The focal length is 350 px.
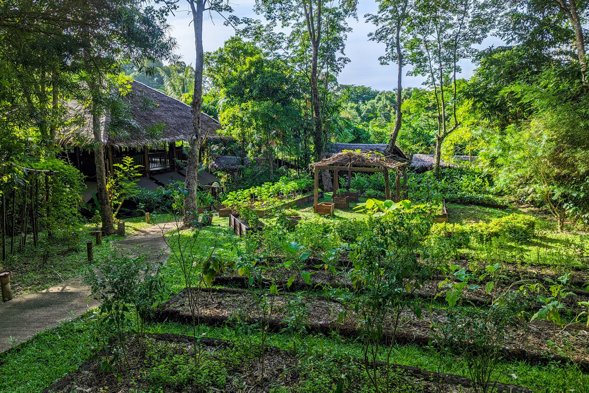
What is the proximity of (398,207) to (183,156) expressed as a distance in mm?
16151

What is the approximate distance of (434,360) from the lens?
3.32 meters

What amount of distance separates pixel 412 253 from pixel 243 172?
1482 centimetres

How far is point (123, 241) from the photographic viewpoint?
831 centimetres

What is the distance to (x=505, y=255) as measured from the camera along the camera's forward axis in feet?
19.4

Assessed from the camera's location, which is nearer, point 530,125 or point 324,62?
point 530,125

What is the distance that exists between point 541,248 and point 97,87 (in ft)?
31.8

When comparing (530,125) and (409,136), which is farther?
(409,136)

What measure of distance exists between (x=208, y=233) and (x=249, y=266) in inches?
235

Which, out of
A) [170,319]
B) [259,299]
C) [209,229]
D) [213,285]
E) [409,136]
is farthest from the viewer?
[409,136]

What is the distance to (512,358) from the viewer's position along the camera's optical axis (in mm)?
3348

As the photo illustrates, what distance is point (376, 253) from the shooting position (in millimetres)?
2387

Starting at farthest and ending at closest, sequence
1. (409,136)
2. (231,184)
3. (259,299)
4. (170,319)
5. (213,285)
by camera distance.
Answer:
(409,136)
(231,184)
(213,285)
(170,319)
(259,299)

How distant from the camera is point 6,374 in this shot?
3158mm

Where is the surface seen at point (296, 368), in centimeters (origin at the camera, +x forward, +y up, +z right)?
(296, -145, 2)

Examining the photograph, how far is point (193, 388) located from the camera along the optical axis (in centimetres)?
273

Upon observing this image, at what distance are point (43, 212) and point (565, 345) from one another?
8537mm

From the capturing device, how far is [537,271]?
5492 millimetres

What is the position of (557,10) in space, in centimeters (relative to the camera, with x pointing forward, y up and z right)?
(1226, 650, 920)

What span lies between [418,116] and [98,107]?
2396cm

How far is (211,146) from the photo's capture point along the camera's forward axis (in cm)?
1762

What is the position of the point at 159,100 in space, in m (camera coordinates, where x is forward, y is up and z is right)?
(15.88, 4.34, -6.13)

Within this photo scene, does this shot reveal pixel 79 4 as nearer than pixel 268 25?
Yes
